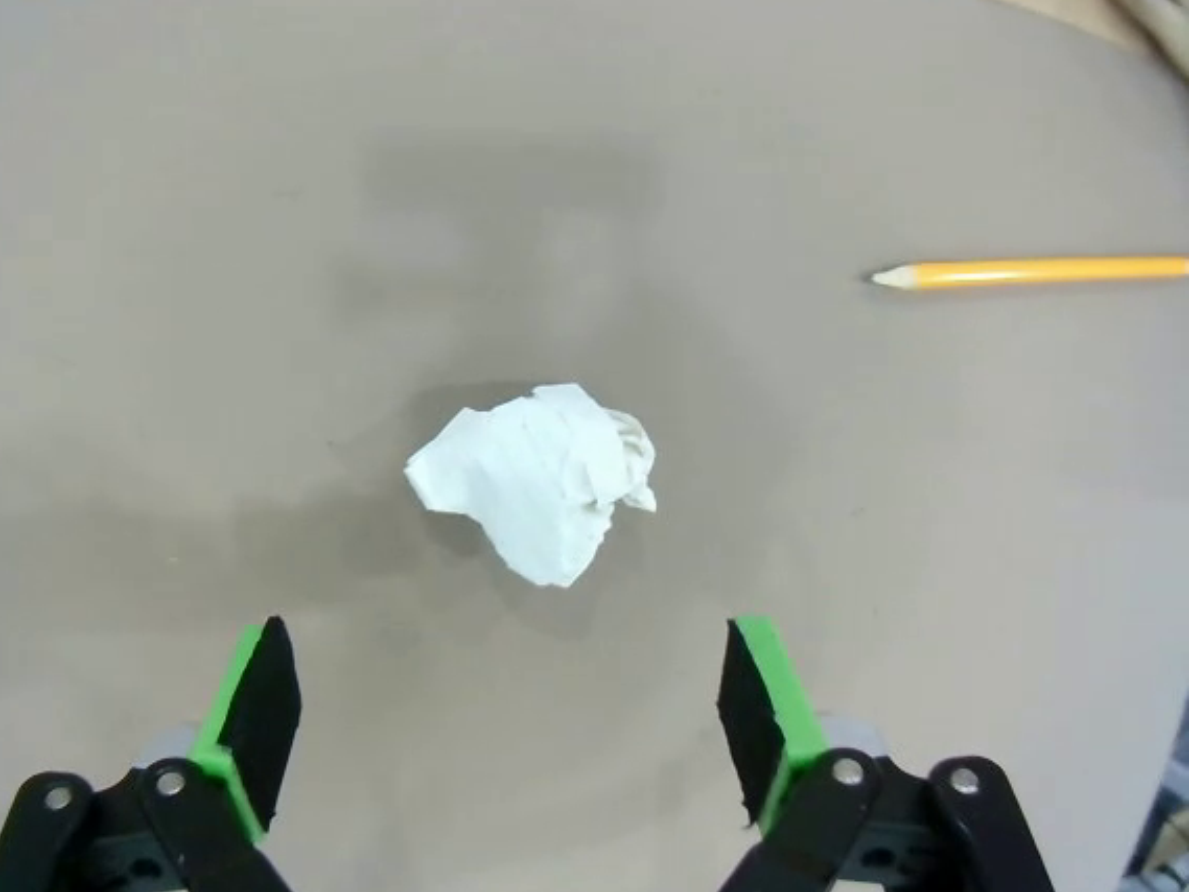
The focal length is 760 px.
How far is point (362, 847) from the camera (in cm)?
23.1
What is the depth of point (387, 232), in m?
0.200
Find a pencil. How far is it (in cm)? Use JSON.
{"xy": [1162, 266], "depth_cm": 21.3}
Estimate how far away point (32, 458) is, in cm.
20.2
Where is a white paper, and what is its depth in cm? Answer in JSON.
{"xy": [535, 468], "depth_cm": 18.2}
